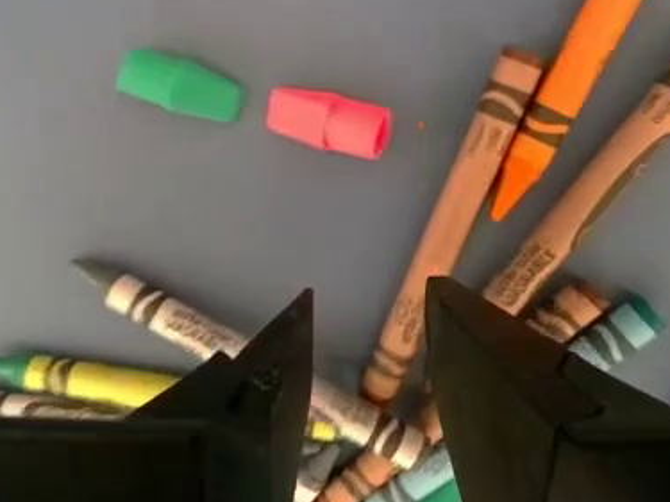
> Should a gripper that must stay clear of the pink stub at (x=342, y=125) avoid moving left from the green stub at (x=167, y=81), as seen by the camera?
No.
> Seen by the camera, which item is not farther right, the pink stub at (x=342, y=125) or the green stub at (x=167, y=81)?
The green stub.
